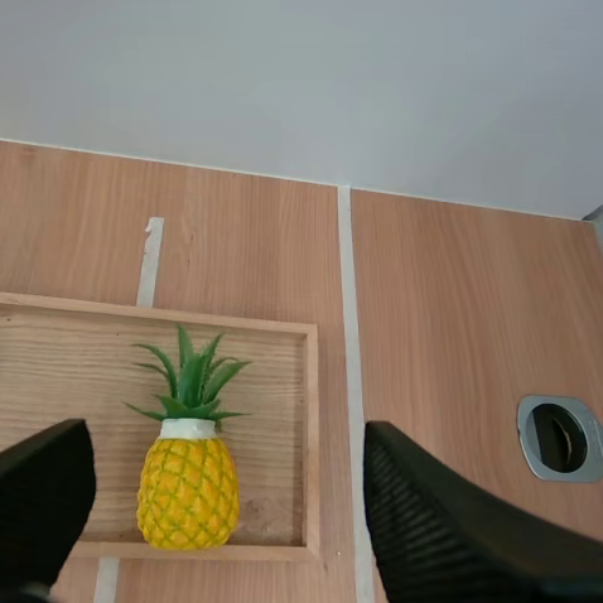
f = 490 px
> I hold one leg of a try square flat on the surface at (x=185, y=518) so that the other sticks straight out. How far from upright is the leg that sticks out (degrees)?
~13 deg
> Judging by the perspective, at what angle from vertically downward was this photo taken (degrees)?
~28 deg
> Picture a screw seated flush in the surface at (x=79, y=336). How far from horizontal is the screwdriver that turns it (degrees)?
~89 deg
